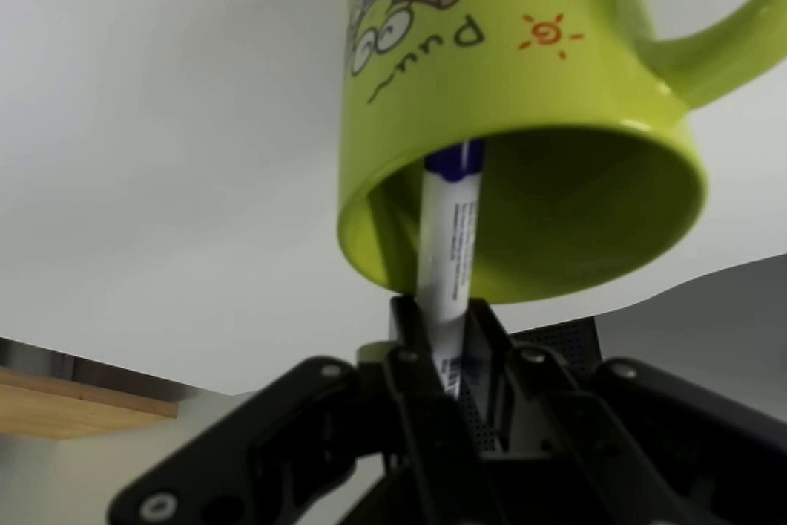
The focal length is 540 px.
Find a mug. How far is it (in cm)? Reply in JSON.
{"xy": [504, 90], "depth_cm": 10.5}
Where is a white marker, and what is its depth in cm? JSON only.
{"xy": [449, 237], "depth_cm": 14.3}
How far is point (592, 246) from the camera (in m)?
0.16
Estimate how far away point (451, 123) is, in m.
0.11
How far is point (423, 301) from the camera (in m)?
0.16
